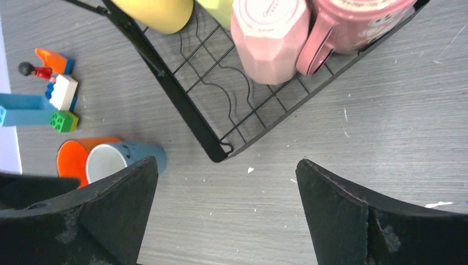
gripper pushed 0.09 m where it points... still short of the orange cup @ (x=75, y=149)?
yes

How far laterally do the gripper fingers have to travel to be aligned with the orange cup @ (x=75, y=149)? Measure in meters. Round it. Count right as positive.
-0.26

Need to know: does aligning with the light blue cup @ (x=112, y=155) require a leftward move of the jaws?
yes

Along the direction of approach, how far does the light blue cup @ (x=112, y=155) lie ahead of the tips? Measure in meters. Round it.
0.12

